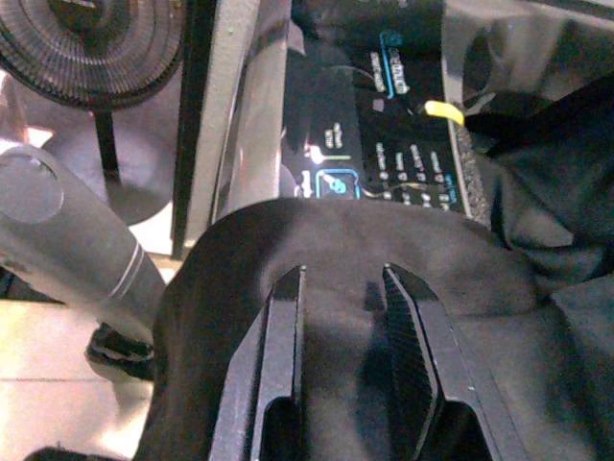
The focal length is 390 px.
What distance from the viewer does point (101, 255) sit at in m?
0.358

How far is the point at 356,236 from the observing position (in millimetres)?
144

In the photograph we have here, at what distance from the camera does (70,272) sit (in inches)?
13.44

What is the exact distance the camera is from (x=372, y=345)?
0.104 metres

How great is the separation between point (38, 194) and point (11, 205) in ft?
0.064

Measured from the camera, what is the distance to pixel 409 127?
0.207 m

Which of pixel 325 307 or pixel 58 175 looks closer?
pixel 325 307

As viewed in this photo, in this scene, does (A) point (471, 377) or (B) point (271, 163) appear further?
(B) point (271, 163)

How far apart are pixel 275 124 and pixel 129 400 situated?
69.0 cm

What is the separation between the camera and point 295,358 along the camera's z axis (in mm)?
75

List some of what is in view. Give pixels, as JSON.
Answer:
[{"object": "fan", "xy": [91, 49]}]

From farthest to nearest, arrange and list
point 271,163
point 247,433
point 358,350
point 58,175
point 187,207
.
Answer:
point 187,207 > point 58,175 > point 271,163 > point 358,350 > point 247,433

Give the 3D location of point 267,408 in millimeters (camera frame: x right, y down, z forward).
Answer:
(-7, 31, 66)

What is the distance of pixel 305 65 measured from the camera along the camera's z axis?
0.212 m

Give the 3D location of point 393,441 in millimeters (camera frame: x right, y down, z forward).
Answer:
(21, 53, 95)

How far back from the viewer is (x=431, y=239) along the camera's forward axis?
0.150 meters

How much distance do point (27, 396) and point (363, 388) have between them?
2.711 feet
